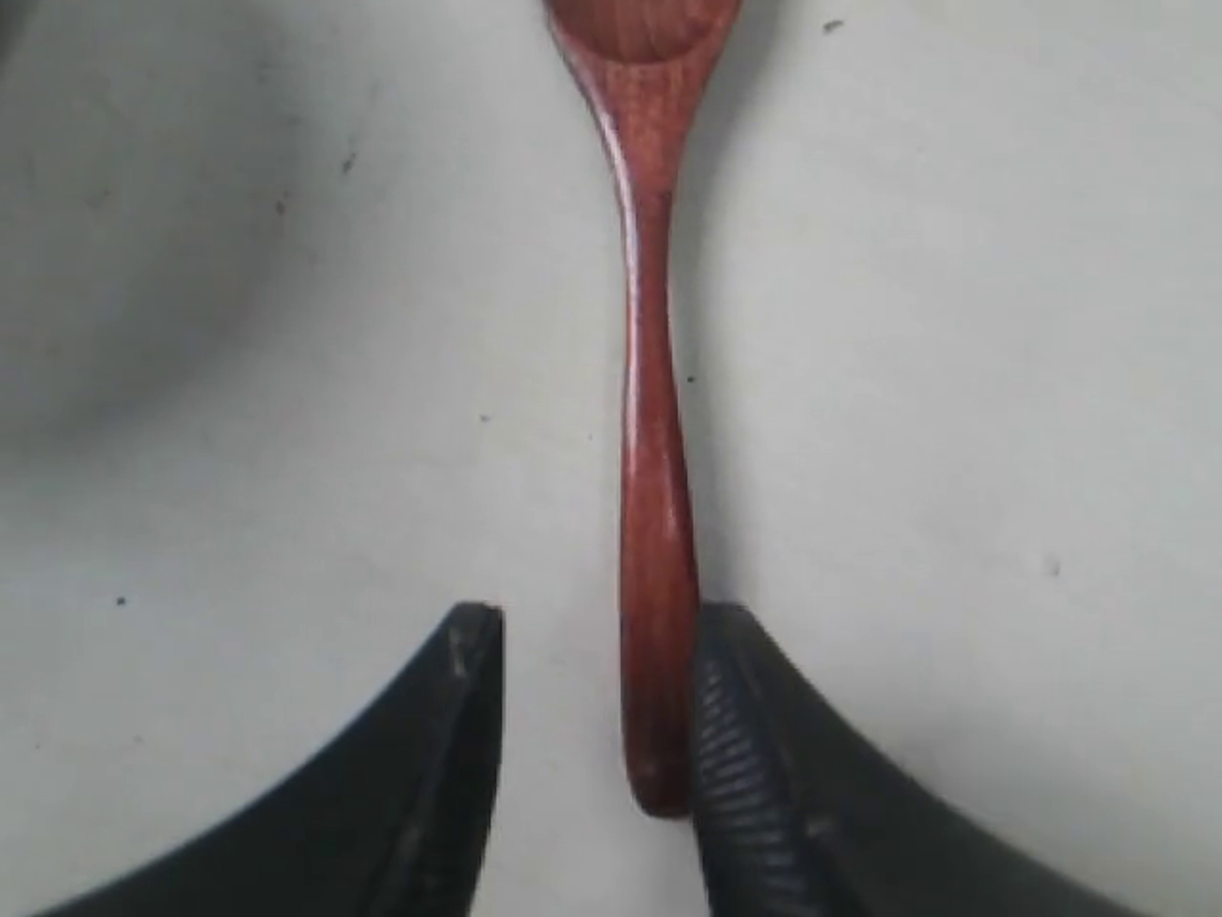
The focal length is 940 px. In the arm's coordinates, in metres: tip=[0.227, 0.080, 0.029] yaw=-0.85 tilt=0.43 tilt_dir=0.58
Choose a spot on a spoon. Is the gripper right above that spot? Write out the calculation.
Spoon: at (642, 56)
Spot straight below the gripper: (584, 619)
Gap right in the picture ≈ 0.008 m
Gap up in the picture ≈ 0.099 m
Picture right, in the arm's axes = (cos(yaw), sin(yaw)) = (cos(-0.85), sin(-0.85)) = (0.660, -0.751)
Picture up, in the arm's axes = (-sin(yaw), cos(yaw)) = (0.751, 0.660)
Move = gap right × picture right + gap up × picture up = 0.008 × (0.660, -0.751) + 0.099 × (0.751, 0.660) = (0.080, 0.059) m
New position = tip + move = (0.227, 0.080) + (0.080, 0.059) = (0.307, 0.139) m
Distance to move = √(0.080² + 0.059²) = 0.099 m
Lined up (within 0.02 m)? 0.099 ≥ 0.02, so no
